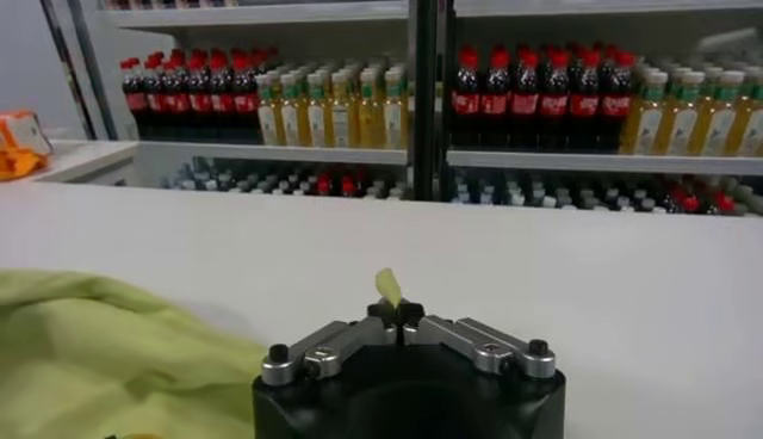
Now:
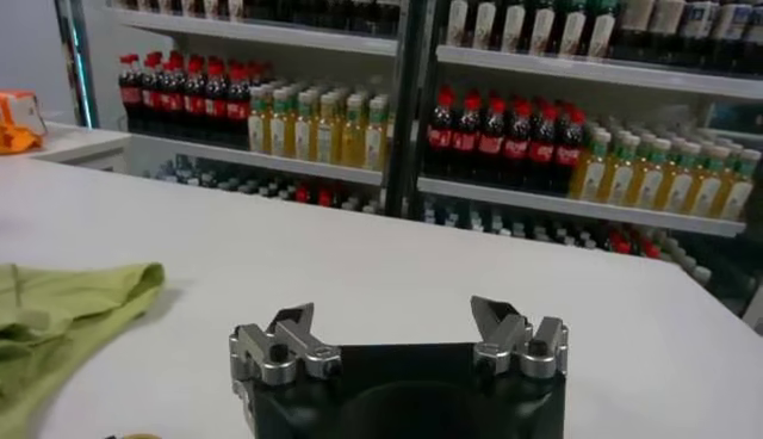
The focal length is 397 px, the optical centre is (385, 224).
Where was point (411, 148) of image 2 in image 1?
[436, 119]
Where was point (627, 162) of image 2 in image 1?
[689, 104]
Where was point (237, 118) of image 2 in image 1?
[247, 111]
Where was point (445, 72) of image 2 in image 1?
[464, 28]
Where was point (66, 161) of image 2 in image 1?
[71, 179]
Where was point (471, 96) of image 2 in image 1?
[497, 51]
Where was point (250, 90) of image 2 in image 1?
[257, 78]
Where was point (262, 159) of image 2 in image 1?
[278, 151]
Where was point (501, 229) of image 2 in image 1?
[544, 197]
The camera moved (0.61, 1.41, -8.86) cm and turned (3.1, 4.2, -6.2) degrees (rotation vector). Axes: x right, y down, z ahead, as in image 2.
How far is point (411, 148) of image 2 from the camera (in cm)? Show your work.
Same point in image 1: (436, 119)
Lens distortion: small
Without the rotation = (436, 119) rotated by (-3.1, -4.2, 6.2) degrees = (416, 147)
Shift in x = 416 − 411 = 5 px, too small to triangulate
Estimated depth ≈ 104.5 cm
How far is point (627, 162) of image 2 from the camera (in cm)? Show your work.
Same point in image 1: (689, 104)
Lens distortion: small
Without the rotation = (689, 104) rotated by (-3.1, -4.2, 6.2) degrees = (651, 162)
Shift in x = 651 − 627 = 24 px
Pixels from centre = 651 − 385 = 266 px
Depth = (focal length × move right − pixels from centre × move ahead) ÷ shift = (397 × 0.61 − 266 × (-8.86)) ÷ 24 = (242.17 − (-2356.76)) ÷ 24 = 2598.93 ÷ 24 = 108.3 cm
